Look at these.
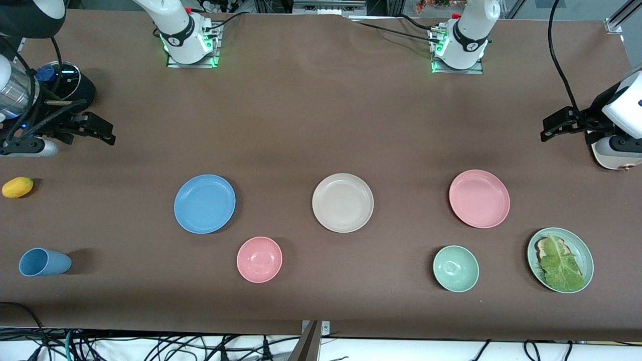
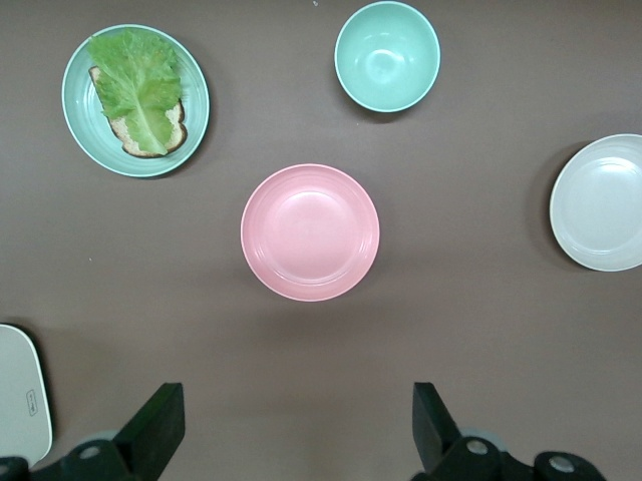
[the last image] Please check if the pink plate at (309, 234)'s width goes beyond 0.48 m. No
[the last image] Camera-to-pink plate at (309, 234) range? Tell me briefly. Maybe 0.576 m.
